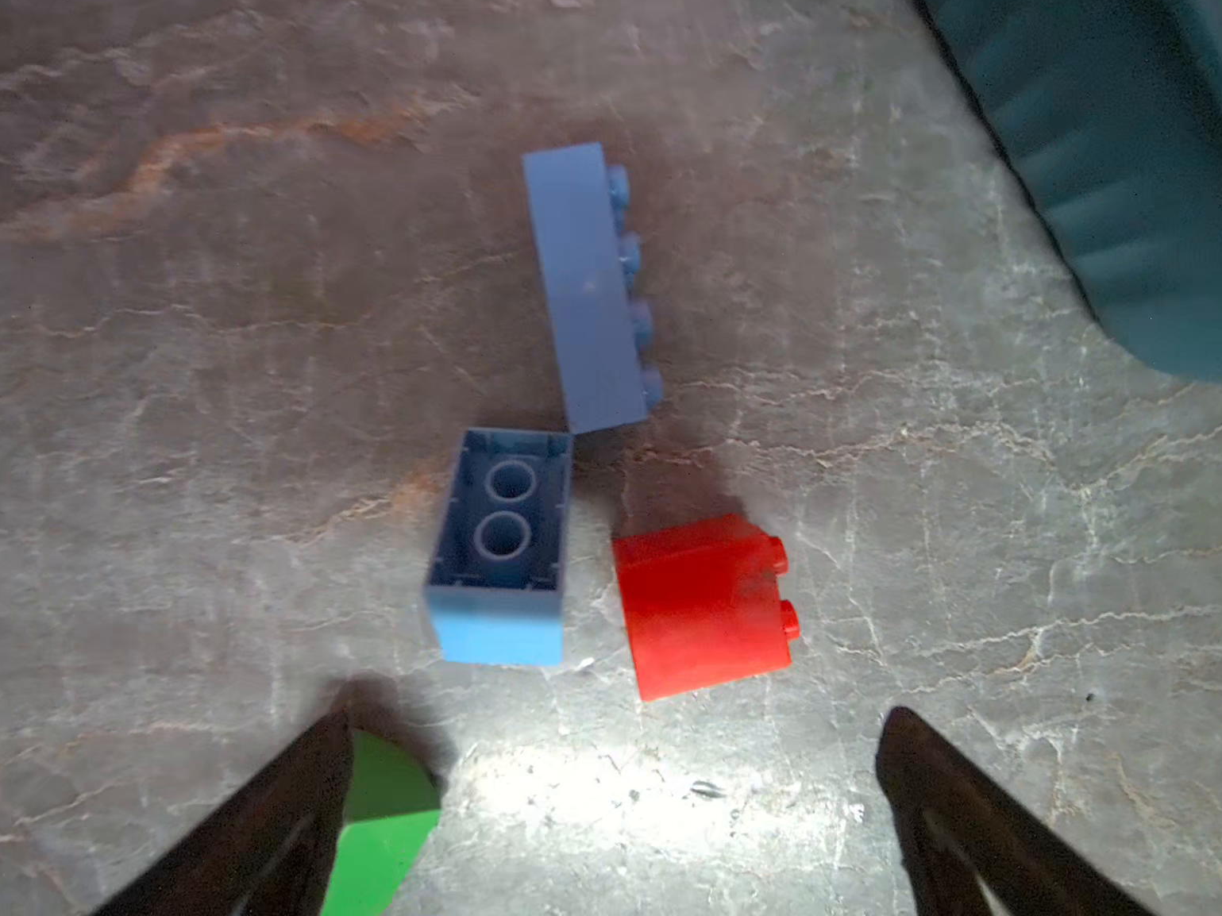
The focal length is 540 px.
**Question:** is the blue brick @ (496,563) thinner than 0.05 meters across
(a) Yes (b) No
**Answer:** (a)

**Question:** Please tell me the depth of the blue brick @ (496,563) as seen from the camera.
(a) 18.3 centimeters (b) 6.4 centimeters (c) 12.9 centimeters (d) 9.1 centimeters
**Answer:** (c)

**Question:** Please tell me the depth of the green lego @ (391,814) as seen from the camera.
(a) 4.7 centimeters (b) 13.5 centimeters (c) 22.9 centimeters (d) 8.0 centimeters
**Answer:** (b)

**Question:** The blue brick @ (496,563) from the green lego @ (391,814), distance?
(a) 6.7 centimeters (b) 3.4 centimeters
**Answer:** (a)

